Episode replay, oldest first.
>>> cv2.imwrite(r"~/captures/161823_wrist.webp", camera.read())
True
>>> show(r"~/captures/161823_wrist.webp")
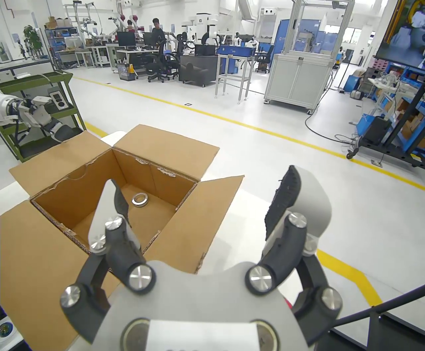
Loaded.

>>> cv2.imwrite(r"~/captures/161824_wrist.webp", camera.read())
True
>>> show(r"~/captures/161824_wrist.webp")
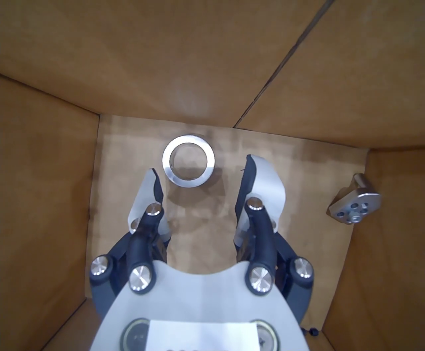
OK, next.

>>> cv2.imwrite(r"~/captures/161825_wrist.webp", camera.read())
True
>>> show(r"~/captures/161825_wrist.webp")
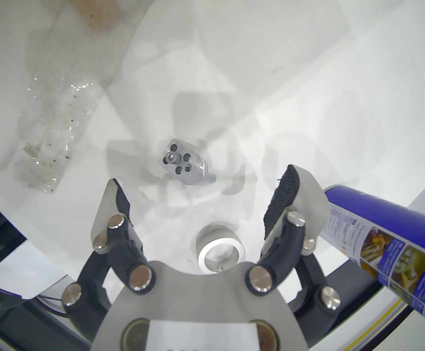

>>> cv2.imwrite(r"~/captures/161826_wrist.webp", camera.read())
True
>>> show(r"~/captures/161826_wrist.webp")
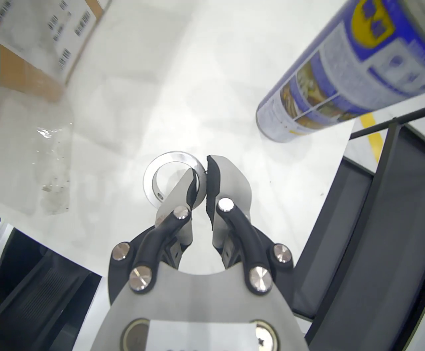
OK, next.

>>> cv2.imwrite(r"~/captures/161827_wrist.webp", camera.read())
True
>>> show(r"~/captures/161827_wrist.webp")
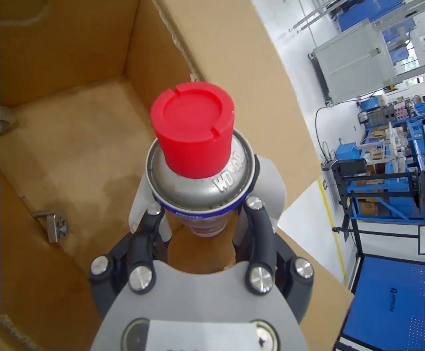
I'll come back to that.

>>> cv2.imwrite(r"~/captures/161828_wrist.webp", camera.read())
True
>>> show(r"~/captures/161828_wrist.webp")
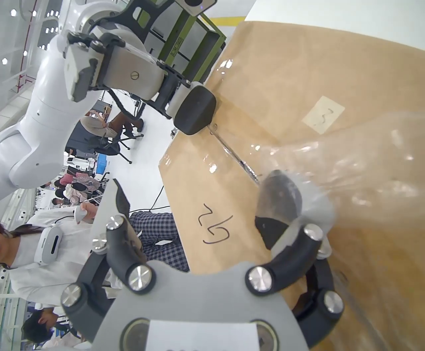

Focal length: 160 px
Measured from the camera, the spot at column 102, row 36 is 0.12 m away.
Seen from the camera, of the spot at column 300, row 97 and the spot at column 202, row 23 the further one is the spot at column 202, row 23.
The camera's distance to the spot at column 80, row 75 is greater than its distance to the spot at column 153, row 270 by 0.03 m.
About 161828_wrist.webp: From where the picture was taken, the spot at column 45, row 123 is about 0.27 m away.
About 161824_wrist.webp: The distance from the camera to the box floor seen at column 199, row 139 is 0.15 m.
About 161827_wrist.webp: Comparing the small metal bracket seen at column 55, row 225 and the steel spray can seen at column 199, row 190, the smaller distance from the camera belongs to the steel spray can.
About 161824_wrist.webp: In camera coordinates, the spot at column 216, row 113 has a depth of 0.12 m.
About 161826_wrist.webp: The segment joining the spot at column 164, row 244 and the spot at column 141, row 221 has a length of 0.14 m.
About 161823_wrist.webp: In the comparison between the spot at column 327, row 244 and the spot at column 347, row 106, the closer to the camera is the spot at column 327, row 244.
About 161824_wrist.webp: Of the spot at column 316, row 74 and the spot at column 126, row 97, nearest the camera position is the spot at column 316, row 74.
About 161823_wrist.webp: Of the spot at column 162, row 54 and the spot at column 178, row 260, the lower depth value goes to the spot at column 178, row 260.
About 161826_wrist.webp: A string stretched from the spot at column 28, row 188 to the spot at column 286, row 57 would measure 0.39 m.
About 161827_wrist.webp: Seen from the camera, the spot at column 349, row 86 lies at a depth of 2.16 m.
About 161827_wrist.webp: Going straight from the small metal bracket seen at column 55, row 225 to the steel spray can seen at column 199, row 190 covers 0.23 m.
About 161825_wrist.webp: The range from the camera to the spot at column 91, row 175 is 0.14 m.
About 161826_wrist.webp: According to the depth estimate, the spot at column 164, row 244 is 0.07 m from the camera.
